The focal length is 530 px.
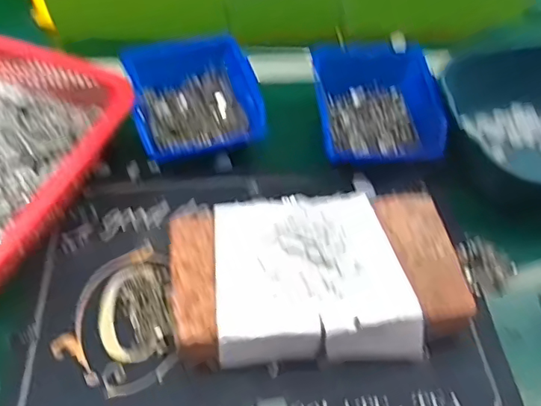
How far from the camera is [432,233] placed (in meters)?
0.438

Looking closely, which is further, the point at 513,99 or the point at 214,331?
the point at 513,99

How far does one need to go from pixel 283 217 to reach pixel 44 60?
29.9cm

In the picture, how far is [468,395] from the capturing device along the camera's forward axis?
404mm

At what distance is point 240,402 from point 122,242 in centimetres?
18.2

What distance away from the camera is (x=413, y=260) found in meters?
0.424

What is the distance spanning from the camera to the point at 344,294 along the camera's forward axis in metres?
0.398

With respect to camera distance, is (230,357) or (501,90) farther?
(501,90)

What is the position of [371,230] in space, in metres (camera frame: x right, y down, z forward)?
(0.082, 0.023, 0.434)

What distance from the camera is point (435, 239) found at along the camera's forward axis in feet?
1.425

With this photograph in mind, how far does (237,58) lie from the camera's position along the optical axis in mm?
553

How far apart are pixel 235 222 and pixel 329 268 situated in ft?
0.284

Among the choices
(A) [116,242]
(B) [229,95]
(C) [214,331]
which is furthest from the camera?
(B) [229,95]

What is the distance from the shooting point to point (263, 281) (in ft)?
1.327

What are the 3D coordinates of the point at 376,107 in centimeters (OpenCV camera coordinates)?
(11.5, -10.4, 57.9)

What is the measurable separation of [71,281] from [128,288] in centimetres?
5.1

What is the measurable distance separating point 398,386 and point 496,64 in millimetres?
398

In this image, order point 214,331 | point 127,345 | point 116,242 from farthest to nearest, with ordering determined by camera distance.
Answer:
point 116,242, point 127,345, point 214,331

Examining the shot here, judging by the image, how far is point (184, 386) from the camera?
40.0cm

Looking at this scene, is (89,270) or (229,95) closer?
(89,270)

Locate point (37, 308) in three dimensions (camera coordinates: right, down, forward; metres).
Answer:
(-0.192, 0.087, 0.437)

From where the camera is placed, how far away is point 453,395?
0.403 metres

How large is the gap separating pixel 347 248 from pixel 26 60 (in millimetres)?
381
